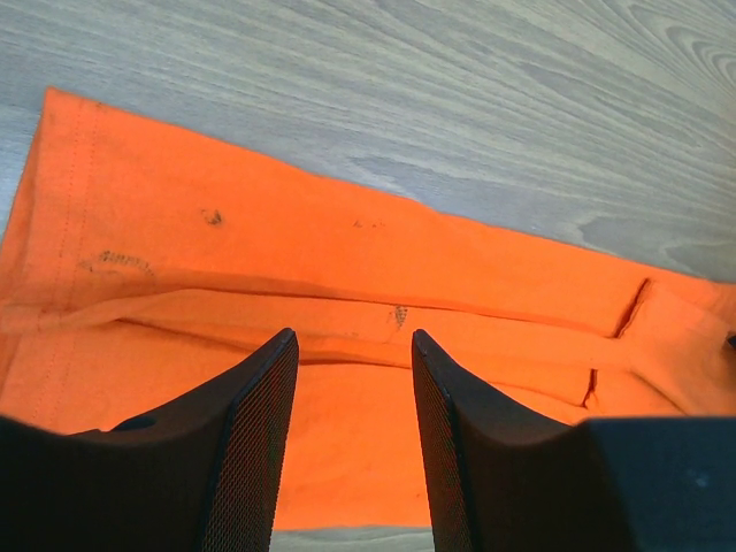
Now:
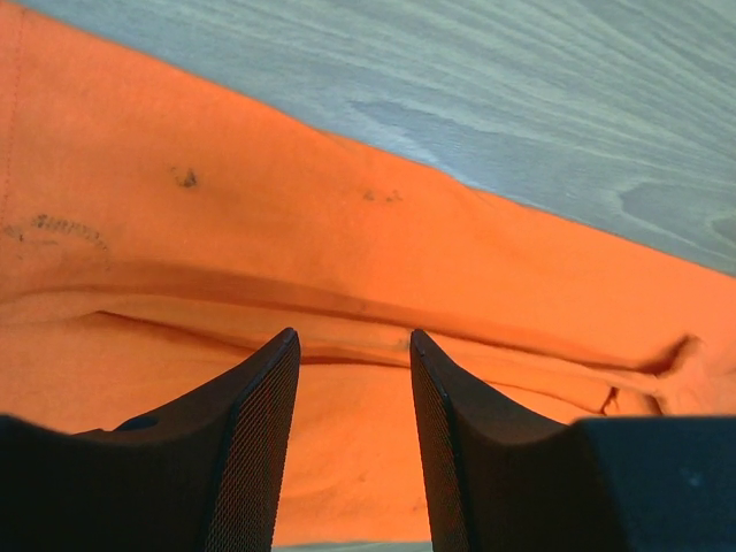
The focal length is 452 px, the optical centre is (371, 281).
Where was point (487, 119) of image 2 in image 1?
[459, 167]
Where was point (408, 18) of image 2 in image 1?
[393, 94]
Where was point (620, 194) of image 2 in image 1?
[579, 227]
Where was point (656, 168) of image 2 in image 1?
[609, 204]
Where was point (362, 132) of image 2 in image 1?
[359, 181]
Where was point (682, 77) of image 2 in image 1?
[623, 130]
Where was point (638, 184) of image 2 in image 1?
[595, 217]
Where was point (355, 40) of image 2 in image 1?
[352, 112]
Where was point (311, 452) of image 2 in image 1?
[322, 448]
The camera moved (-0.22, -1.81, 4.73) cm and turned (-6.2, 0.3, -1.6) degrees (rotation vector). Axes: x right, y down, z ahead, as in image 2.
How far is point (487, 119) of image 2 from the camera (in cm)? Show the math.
In image 1: (459, 167)
Lens distortion: small
Without the rotation = (459, 167) rotated by (6.2, -0.3, 1.6) degrees = (463, 116)
Disparity in x = 463 - 487 = -24 px
Pixels from centre = 463 - 371 = 92 px
Depth = (focal length · move right - pixels from centre · move ahead) / disparity = (452 · (-0.22) - 92 · 4.73) / (-24) = (-99.44 - 435.16) / (-24) = -534.6 / (-24) = 22.3 cm
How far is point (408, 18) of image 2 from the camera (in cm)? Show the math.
In image 1: (393, 94)
Lens distortion: small
Without the rotation = (393, 94) rotated by (6.2, -0.3, 1.6) degrees = (398, 35)
Disparity in y = 35 - 18 = 17 px
Pixels from centre = 35 - 281 = -246 px
Depth = (focal length · move down - pixels from centre · move ahead) / disparity = (452 · (-1.81) - (-246) · 4.73) / 17 = (-818.12 - (-1163.58)) / 17 = 345.46 / 17 = 20.3 cm
